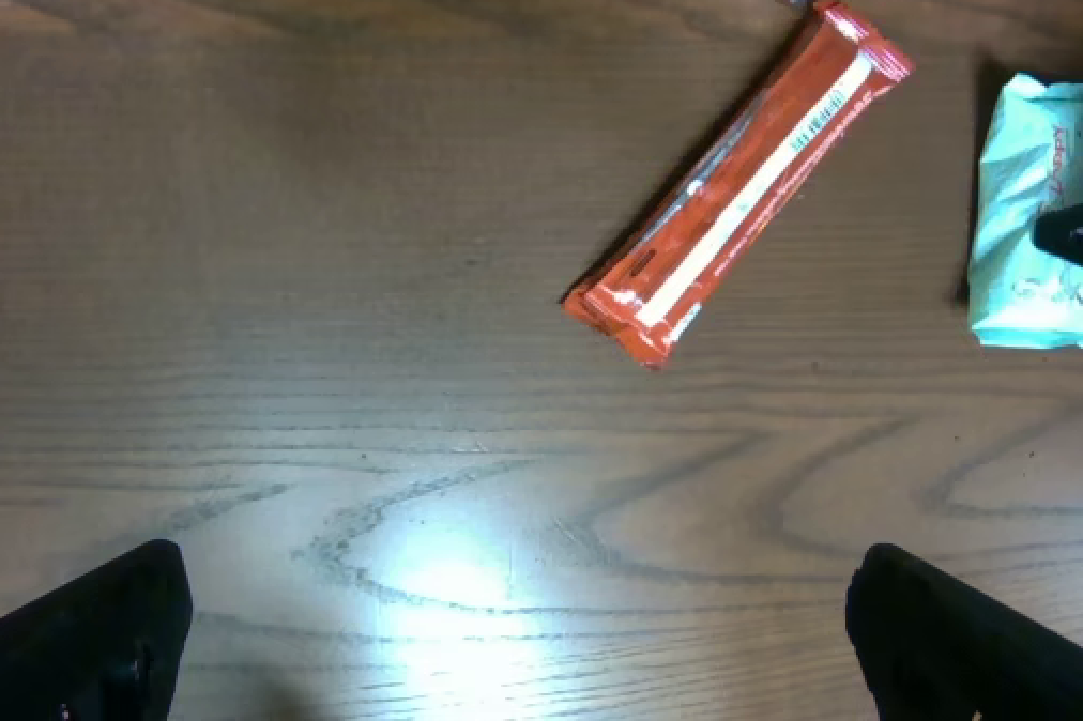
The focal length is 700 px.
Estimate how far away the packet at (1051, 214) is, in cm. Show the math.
Real size ≈ 13.0 cm
Opposite edges: (1037, 346), (1066, 85)
Size in the image = √((1066 - 1037)² + (346 - 85)²) = 263 px
Depth = focal length × real size / size in the image = 700 × 13.0 / 263 = 34.6 cm
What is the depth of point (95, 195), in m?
0.262
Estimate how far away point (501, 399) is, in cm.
30.5
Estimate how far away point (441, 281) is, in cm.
29.4
